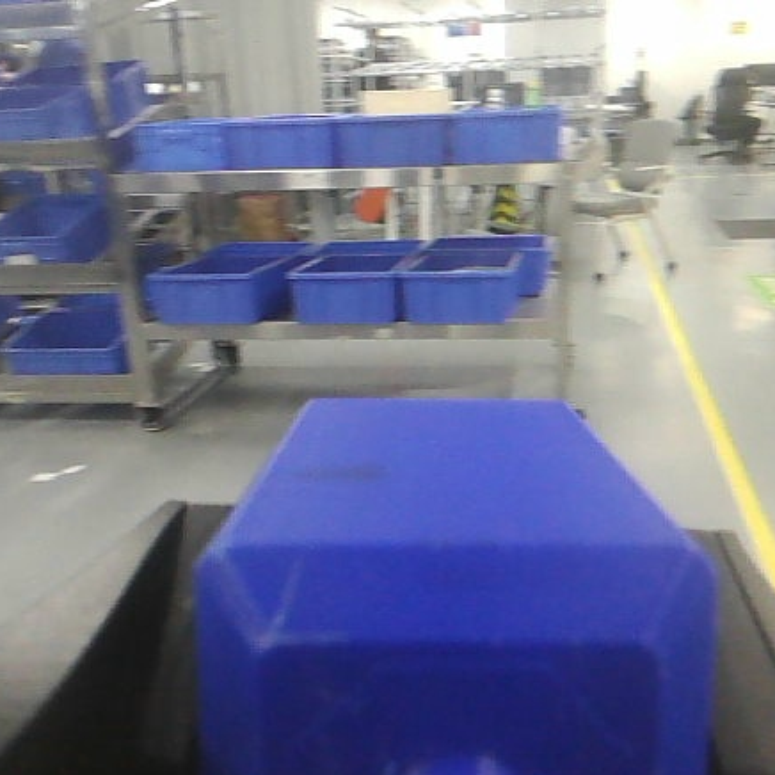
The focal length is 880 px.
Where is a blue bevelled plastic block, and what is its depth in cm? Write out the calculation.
Pixel: (450, 605)
Edges: (198, 626), (713, 626)
Size in the image = 713 - 198 = 515 px
Actual size ≈ 4.4 cm
Distance = focal length × actual size / size in the image = 880 × 4.4 / 515 = 7.5 cm
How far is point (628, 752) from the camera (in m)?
0.07
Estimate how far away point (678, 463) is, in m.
2.52
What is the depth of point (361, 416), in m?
0.11
